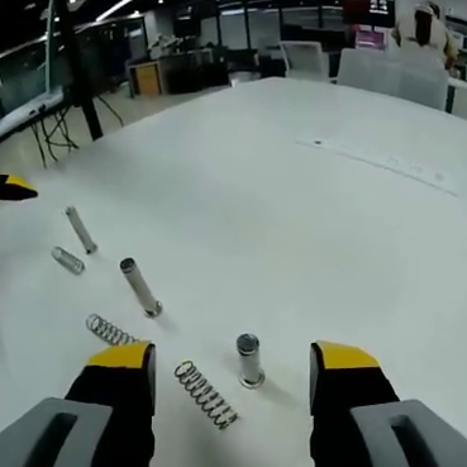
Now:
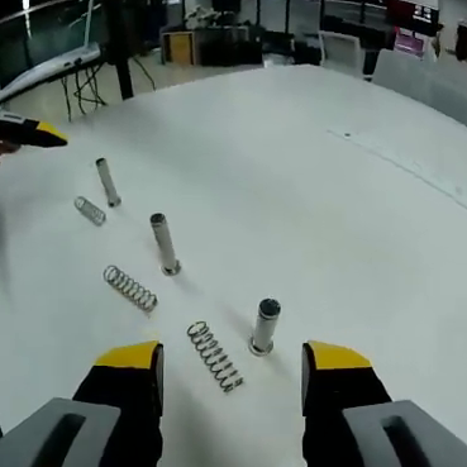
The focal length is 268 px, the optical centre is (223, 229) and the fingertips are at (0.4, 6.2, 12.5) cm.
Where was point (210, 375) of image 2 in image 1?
[204, 414]
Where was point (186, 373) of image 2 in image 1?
[179, 412]
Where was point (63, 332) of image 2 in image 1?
[56, 384]
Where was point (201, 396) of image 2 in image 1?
[197, 435]
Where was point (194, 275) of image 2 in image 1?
[175, 314]
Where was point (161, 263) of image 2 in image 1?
[142, 306]
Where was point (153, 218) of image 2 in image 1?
[123, 264]
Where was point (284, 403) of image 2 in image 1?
[283, 430]
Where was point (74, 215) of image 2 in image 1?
[53, 266]
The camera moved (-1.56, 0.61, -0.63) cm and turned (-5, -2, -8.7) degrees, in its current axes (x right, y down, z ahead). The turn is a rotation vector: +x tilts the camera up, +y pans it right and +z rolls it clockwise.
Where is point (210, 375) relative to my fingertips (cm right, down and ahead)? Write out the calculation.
Same point in image 1: (204, 414)
Lens distortion: too large to triangulate
Estimated depth ≈ 15.5 cm
Right of the camera ≈ -0.8 cm
Down from the camera ≈ 9.5 cm
From the fingertips = (right, down, depth) - fingertips = (-0.8, 9.5, 15.5) - (0.4, 6.2, 12.5) = (-1.2, 3.3, 3.0) cm
Is that point where the fingertips would close? no
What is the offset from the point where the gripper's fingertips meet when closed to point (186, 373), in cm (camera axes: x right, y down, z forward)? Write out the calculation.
Same point in image 1: (179, 412)
Lens distortion: too large to triangulate
Estimated depth ≈ 15.6 cm
Right of the camera ≈ -2.4 cm
Down from the camera ≈ 9.5 cm
From the fingertips = (right, down, depth) - fingertips = (-2.4, 9.5, 15.6) - (0.4, 6.2, 12.5) = (-2.8, 3.3, 3.1) cm
Is that point where the fingertips would close? no
